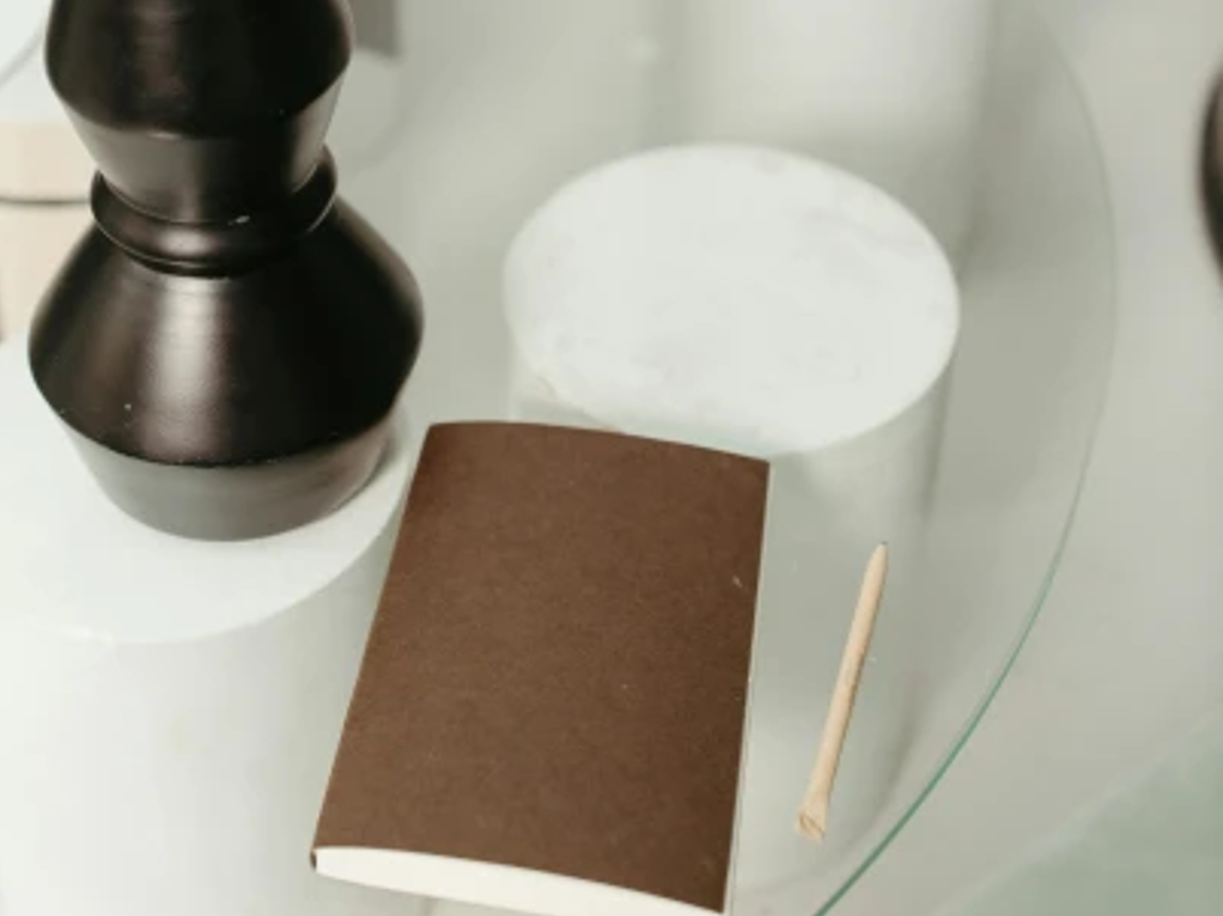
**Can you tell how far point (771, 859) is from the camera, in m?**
1.348 m

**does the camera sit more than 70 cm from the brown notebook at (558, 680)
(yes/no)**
yes

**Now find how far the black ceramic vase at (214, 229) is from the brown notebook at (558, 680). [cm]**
23.0 cm

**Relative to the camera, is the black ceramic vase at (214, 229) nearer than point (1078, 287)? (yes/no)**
yes

